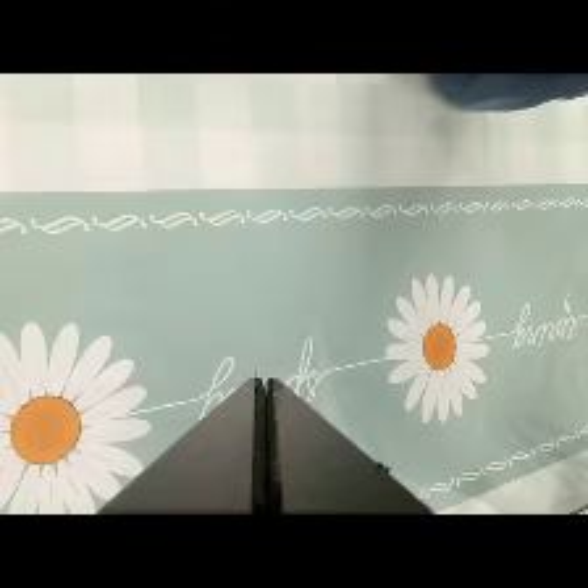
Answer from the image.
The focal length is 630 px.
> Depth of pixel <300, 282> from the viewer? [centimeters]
Estimated at 44.3 cm.
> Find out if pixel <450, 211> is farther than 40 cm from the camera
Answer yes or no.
yes
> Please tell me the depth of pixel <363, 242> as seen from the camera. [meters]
About 0.476 m.
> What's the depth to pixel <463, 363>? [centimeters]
About 53.2 cm.
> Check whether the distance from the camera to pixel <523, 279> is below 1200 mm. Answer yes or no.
yes
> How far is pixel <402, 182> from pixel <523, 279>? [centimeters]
About 16.7 cm, straight-line.
